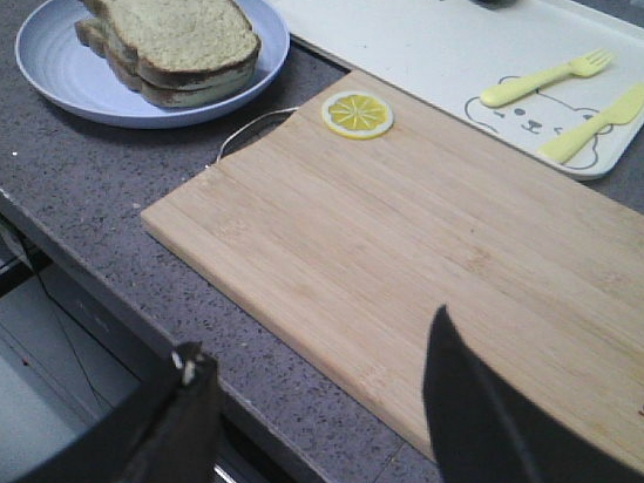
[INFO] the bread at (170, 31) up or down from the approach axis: up
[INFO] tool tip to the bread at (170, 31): 39.9 centimeters
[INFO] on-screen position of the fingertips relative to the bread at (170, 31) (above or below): below
